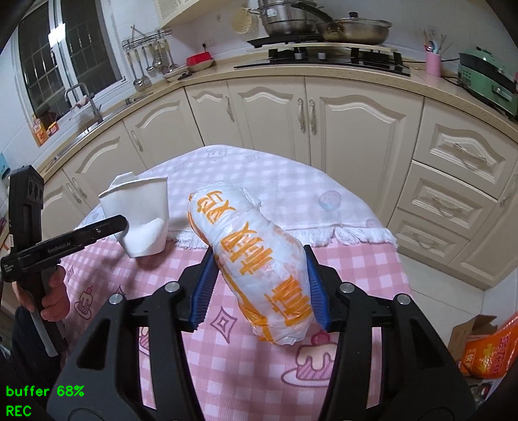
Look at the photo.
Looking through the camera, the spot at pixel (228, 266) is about 10 centimeters away.
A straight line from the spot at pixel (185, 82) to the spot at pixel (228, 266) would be 124 centimeters long.
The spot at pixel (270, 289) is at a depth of 9 centimeters.
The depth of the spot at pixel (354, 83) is 49 centimeters.
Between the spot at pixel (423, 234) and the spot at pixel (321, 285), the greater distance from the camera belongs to the spot at pixel (423, 234).
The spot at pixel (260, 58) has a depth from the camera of 102 centimeters.
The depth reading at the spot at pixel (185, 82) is 100 centimeters.
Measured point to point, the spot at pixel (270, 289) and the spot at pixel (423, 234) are 88 centimeters apart.
